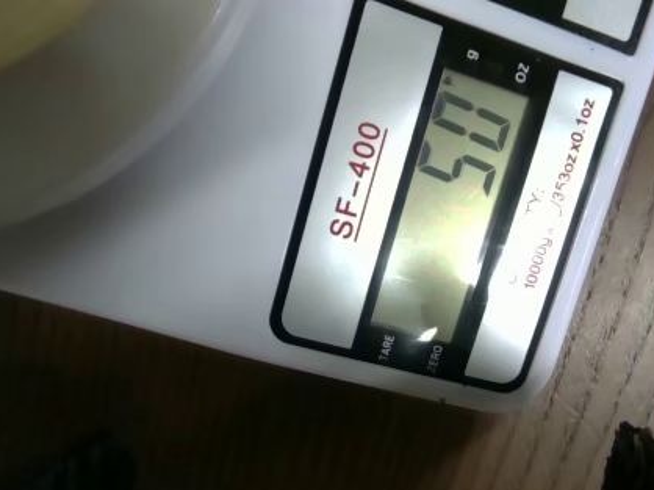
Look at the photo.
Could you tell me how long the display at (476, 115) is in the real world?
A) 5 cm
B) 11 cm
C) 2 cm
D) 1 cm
A) 5 cm
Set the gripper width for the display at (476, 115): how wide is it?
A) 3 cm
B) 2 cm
B) 2 cm
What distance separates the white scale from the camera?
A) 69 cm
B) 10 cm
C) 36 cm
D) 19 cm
B) 10 cm
